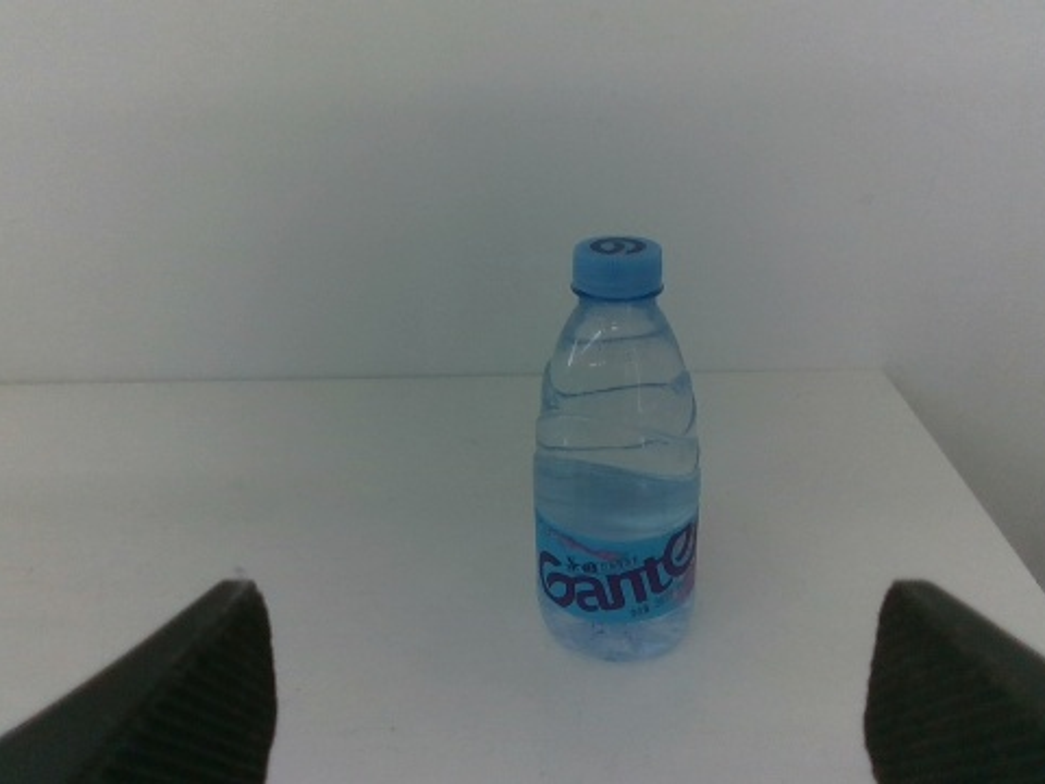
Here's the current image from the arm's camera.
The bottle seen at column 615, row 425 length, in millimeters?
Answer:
163 millimeters
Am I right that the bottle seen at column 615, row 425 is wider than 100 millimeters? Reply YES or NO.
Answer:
NO
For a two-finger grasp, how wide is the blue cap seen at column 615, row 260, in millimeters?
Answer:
30 millimeters
